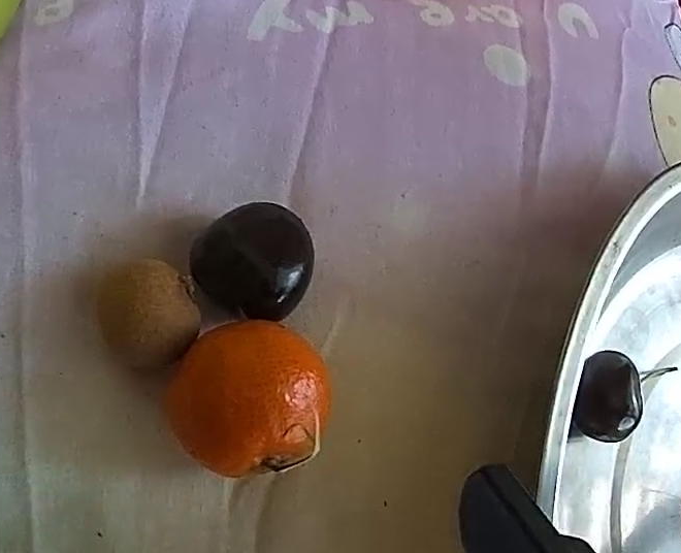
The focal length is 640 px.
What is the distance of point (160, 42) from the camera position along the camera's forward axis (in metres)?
0.174

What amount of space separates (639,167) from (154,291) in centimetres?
18.3

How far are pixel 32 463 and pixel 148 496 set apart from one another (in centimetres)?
3.0

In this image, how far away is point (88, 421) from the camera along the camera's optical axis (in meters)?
0.145

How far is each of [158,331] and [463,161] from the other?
111 millimetres

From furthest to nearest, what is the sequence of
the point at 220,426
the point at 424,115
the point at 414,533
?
the point at 424,115
the point at 414,533
the point at 220,426

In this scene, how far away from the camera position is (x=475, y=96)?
0.206m

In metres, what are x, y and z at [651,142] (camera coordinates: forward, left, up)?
(0.229, -0.127, 0.053)

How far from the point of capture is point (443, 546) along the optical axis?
167 mm

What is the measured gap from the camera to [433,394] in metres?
0.177

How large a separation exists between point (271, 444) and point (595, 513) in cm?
12.4

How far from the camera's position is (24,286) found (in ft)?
0.479

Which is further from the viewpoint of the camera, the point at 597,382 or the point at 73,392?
the point at 597,382

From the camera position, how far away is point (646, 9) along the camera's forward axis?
0.267 metres

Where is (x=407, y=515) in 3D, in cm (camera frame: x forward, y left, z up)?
(16.6, -2.0, -6.5)

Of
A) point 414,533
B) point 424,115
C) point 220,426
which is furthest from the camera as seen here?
point 424,115

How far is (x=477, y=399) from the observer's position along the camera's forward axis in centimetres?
18.1

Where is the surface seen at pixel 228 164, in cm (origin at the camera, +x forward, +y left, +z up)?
(17.3, 3.1, 3.1)

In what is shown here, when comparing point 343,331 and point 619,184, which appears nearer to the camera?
point 343,331

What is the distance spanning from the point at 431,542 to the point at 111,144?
142 mm

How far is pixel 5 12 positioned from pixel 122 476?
0.430 ft

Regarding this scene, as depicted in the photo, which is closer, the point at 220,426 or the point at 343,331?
the point at 220,426

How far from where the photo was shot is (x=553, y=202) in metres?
0.205
